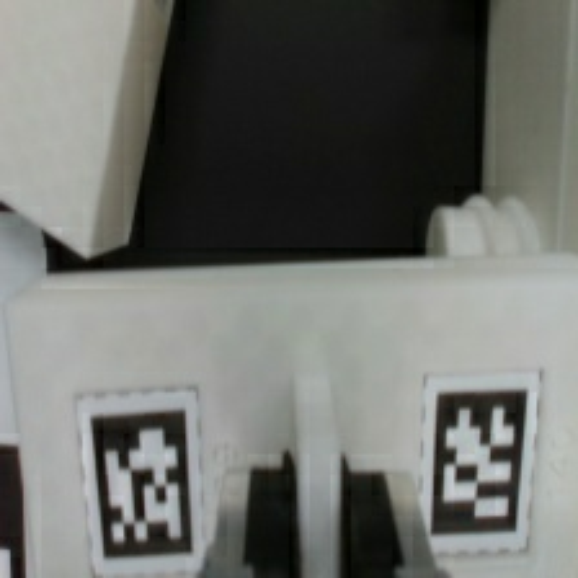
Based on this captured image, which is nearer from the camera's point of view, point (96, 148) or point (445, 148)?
point (96, 148)

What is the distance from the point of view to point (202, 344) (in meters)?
0.106

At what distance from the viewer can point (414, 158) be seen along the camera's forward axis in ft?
0.482

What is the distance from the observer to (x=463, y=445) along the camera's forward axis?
0.110 m

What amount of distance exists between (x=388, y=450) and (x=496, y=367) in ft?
0.100

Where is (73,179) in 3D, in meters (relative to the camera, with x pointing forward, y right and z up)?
(0.115, -0.062, 0.017)

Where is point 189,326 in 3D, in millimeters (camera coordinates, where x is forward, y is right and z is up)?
(105, -27, -6)

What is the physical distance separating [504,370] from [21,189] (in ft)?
0.443

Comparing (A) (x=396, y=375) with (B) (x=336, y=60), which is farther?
(B) (x=336, y=60)

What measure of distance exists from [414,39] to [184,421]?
10.5cm

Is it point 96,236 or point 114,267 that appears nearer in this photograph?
point 96,236

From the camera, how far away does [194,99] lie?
0.145 meters

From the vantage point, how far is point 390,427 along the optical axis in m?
0.109

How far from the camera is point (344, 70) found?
5.69 inches

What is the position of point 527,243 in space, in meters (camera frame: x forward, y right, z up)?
(0.111, 0.063, 0.006)

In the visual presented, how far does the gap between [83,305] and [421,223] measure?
111 millimetres

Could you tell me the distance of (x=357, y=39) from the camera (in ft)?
0.471

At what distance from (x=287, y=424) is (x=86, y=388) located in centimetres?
5.3

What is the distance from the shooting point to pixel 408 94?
0.145 meters

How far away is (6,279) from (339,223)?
0.402 feet

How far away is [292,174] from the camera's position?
0.484ft
